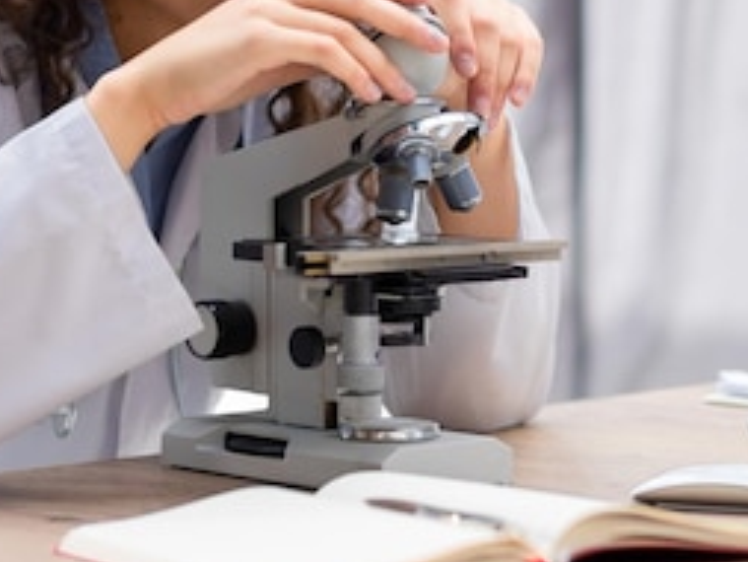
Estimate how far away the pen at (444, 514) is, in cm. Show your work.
Edges: (365, 501), (508, 525)
Real size parallel to the image plane ≈ 7.6 cm
Apparent size = √((508 - 365)² + (525 - 501)²) = 145 px
Focal length ≈ 2400 px
Depth = focal length · real size / apparent size = 2400 · 7.6 / 145 = 125.8 cm
